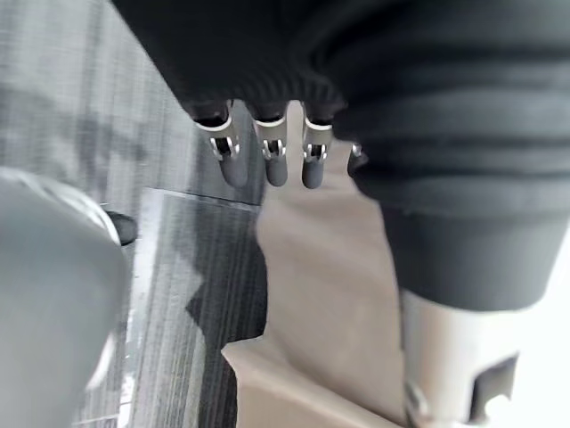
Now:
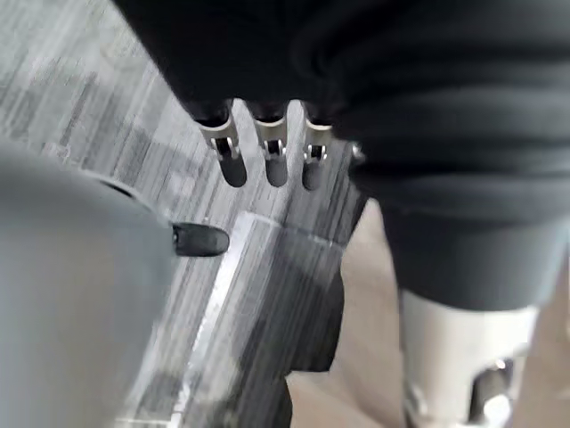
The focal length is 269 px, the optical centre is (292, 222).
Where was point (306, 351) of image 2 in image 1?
[249, 315]
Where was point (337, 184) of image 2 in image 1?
[251, 144]
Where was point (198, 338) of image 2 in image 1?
[129, 329]
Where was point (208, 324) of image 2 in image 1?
[138, 313]
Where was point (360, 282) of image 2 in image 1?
[275, 247]
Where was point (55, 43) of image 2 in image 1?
out of view
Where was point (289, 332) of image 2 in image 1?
[227, 301]
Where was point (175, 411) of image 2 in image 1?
[122, 403]
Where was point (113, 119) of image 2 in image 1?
out of view
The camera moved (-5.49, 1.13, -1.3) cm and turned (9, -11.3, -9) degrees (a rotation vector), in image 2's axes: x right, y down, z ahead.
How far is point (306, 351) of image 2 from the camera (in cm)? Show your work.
Same point in image 1: (249, 315)
Lens distortion: small
With the camera's turn undone = (249, 315) rotated by (-9, 11.3, 9) degrees = (283, 359)
Shift in x = 283 - 306 = -23 px
Pixels from centre = 283 - 292 = -9 px
Depth = (focal length * move right - pixels from centre * move ahead) / shift = (269 * (-5.49) - (-9) * (-1.3)) / (-23) = (-1476.81 - 11.7) / (-23) = -1488.51 / (-23) = 64.7 cm
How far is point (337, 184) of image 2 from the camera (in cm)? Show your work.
Same point in image 1: (251, 144)
Lens distortion: small
With the camera's turn undone = (251, 144) rotated by (-9, 11.3, 9) degrees = (314, 187)
Shift in x = 314 - 337 = -23 px
Pixels from centre = 314 - 292 = 22 px
Depth = (focal length * move right - pixels from centre * move ahead) / shift = (269 * (-5.49) - 22 * (-1.3)) / (-23) = (-1476.81 - (-28.6)) / (-23) = -1448.21 / (-23) = 63.0 cm
